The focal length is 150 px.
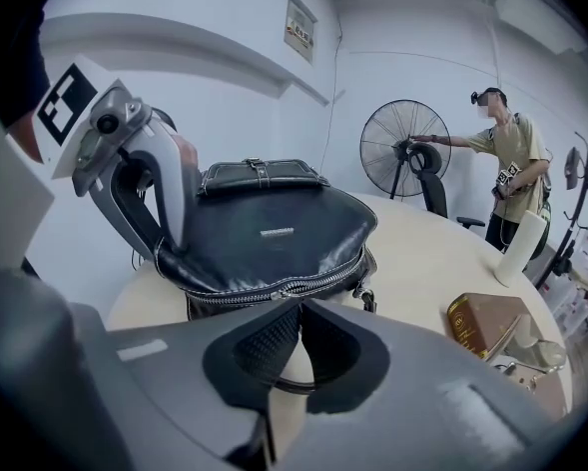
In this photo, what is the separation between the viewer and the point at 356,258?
0.496 feet

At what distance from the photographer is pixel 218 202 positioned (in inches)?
7.58

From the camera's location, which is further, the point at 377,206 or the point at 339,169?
the point at 339,169

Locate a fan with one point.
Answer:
(406, 145)

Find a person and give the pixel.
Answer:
(506,145)

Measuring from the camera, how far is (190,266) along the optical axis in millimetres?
112

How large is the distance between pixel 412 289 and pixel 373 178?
1150 mm

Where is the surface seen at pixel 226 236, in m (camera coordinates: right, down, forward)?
(-0.071, 0.002, 0.151)

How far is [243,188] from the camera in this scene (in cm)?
21.2

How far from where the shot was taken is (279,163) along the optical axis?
25.6 centimetres

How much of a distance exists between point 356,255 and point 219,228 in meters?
0.151

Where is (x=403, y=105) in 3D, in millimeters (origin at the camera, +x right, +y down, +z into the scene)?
(784, -928, 699)

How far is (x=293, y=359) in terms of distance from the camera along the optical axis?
0.125m

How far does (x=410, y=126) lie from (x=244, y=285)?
1395 millimetres

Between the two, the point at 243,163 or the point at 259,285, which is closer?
the point at 259,285

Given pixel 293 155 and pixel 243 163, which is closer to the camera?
pixel 243 163

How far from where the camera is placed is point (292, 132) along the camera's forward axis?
1083 mm

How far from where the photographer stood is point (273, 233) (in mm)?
165

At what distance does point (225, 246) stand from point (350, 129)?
1.616 m
